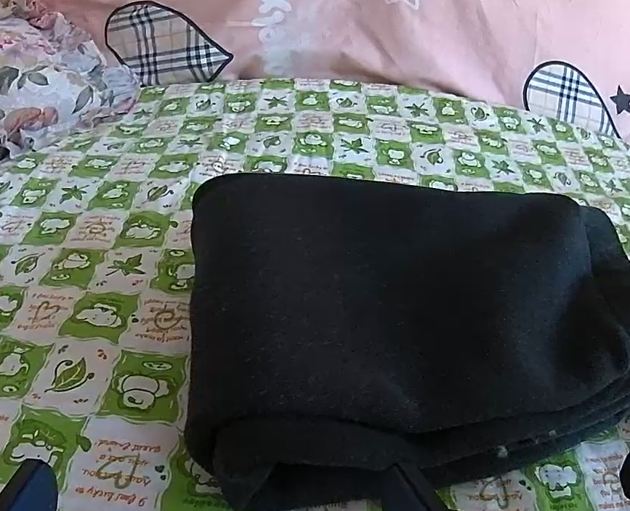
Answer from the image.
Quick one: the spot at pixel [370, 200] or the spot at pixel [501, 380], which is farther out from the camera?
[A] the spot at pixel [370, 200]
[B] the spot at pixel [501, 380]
A
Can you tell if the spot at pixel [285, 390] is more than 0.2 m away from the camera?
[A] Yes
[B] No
B
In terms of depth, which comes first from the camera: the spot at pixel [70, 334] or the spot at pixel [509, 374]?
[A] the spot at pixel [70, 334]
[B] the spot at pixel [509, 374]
B
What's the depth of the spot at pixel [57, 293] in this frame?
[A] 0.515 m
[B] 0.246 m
B
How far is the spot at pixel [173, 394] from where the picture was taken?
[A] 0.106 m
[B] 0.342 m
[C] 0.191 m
C
